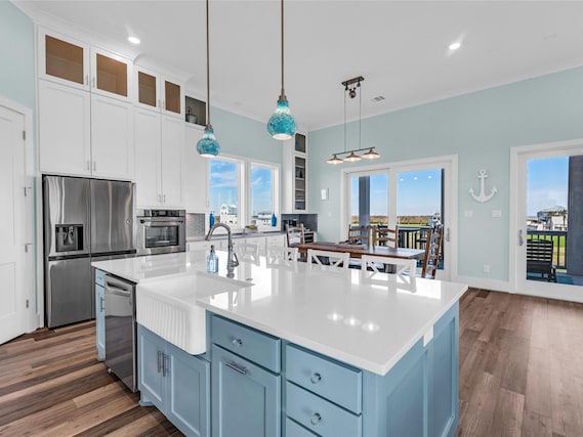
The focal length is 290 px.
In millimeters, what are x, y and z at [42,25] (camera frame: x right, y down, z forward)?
(-2509, -1958, 3045)

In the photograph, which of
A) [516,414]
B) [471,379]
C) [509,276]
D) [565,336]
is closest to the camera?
[516,414]

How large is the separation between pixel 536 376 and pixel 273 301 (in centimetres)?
225

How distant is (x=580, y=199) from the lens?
146 inches

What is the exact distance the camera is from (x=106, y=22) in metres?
3.10

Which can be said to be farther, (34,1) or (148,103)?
(148,103)

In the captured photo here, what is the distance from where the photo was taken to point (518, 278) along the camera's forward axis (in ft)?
13.7

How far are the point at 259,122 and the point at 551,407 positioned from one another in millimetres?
5748

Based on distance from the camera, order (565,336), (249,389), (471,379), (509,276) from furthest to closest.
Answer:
(509,276) → (565,336) → (471,379) → (249,389)

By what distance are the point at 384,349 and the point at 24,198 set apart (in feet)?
12.1

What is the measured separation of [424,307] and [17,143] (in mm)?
3805

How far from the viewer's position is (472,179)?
4528 millimetres

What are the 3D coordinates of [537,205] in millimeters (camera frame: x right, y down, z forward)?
(3546, -191, 4027)

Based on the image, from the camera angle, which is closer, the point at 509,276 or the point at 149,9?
the point at 149,9

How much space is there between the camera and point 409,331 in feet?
3.24

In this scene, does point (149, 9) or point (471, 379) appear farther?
point (149, 9)

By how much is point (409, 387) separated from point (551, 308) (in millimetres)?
3860

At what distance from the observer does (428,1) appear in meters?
2.66

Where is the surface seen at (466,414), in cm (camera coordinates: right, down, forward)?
(109, 123, 176)

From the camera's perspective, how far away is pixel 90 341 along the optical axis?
286 centimetres

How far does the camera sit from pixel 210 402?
4.47 ft

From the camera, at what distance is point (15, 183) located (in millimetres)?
2934

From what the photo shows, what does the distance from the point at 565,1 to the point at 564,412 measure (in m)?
3.49
